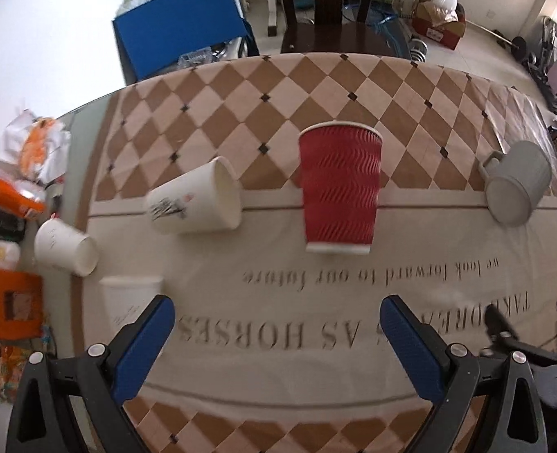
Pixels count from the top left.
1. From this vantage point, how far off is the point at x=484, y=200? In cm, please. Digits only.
25.5
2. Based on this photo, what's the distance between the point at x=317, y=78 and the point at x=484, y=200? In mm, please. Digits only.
290
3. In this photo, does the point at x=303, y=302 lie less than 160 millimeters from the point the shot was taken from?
No
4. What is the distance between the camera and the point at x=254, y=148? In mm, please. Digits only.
298
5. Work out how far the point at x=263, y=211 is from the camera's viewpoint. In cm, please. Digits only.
27.9
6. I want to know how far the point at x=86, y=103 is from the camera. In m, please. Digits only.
0.370
